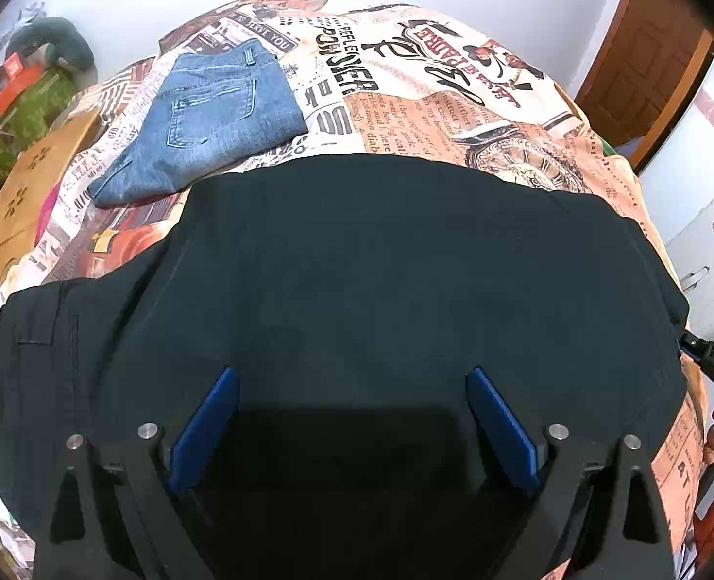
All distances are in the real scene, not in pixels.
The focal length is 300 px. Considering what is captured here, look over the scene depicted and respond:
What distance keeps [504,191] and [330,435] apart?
0.18 m

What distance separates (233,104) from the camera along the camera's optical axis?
0.28m

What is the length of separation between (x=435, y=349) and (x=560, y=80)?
243.9 cm

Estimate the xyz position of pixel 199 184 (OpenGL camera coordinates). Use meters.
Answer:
(-0.108, 0.072, -0.176)

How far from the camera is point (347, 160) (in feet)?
0.57

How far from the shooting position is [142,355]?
12.8cm

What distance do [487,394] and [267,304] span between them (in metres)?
0.10

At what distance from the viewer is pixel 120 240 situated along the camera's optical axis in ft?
0.69

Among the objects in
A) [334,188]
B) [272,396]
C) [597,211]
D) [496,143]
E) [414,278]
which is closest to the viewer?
[272,396]

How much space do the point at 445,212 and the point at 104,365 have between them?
0.22 meters

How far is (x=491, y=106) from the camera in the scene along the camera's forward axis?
0.30 m

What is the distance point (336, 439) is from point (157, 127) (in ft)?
1.24

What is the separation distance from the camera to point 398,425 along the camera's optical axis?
10.7 cm

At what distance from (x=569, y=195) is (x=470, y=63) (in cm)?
33.9

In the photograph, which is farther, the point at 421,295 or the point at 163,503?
the point at 421,295

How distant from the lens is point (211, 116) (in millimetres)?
274

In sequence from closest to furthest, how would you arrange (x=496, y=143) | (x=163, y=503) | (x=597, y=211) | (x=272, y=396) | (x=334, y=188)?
(x=163, y=503) → (x=272, y=396) → (x=334, y=188) → (x=597, y=211) → (x=496, y=143)

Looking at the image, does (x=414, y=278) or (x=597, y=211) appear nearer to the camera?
(x=414, y=278)

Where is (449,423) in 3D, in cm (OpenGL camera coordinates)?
(3.7, -5.4, -10.8)

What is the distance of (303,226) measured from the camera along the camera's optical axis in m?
0.15

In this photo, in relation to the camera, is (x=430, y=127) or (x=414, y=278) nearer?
(x=414, y=278)

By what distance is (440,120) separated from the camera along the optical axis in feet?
0.88

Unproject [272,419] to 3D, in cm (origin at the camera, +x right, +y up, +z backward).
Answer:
(-3.4, -5.2, -10.8)
